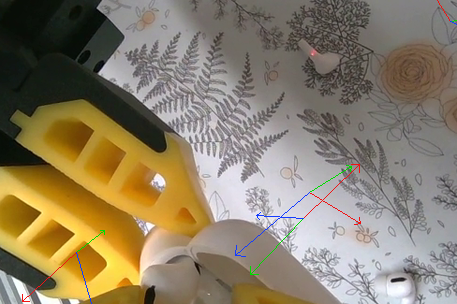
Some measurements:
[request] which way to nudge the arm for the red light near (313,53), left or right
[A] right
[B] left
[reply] A
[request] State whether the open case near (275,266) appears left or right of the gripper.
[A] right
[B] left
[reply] A
